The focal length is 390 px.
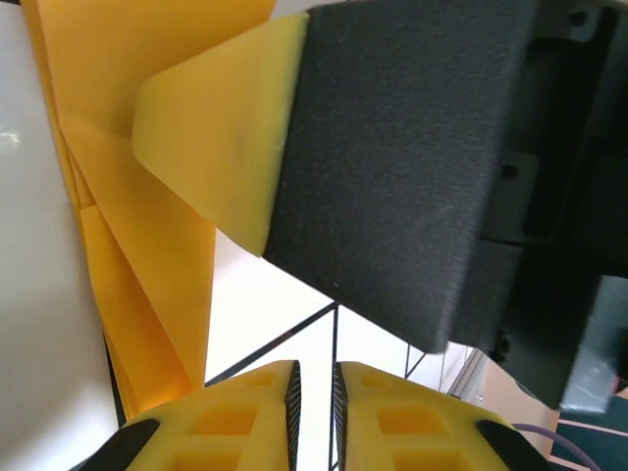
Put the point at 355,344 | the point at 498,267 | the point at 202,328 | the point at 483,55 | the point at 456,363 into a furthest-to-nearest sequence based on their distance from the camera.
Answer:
the point at 456,363 → the point at 355,344 → the point at 202,328 → the point at 498,267 → the point at 483,55

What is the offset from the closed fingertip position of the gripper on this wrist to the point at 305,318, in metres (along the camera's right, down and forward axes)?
(-0.004, -0.001, 0.066)

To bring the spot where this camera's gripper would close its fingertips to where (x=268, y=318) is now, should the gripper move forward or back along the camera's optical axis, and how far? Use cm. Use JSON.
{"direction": "forward", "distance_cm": 4.6}

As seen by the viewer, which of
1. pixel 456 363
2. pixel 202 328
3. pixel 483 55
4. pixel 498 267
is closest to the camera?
pixel 483 55

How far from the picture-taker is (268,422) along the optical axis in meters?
0.06

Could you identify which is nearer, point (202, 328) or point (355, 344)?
point (202, 328)

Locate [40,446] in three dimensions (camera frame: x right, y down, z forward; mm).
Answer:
(-59, 45, 83)

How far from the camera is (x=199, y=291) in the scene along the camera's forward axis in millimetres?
107

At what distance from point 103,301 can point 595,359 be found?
3.73 inches

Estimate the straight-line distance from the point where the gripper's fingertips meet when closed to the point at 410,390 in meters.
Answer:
0.03

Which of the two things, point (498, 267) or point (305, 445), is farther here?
point (305, 445)

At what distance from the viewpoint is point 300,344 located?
0.525 feet

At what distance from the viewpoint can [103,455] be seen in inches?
2.12

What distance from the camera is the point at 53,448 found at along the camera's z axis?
0.09 metres

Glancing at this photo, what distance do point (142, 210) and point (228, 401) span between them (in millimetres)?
47

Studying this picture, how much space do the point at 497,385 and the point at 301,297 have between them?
611 millimetres

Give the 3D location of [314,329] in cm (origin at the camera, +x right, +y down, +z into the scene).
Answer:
(0.1, 3.9, 16.7)

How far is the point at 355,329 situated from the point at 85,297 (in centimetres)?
14.0

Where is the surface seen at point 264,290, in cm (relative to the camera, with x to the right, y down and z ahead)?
(-1.7, 1.8, 13.5)

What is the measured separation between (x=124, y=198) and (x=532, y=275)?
85mm

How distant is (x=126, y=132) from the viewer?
0.08 metres

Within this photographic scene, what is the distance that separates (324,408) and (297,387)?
0.364ft

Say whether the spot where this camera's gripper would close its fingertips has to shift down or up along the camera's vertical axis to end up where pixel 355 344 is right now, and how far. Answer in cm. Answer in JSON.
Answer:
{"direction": "down", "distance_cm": 2.2}

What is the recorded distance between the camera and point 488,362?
61.9 centimetres

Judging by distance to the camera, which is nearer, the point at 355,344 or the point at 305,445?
the point at 305,445

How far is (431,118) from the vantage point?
49mm

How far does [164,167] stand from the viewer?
6.9cm
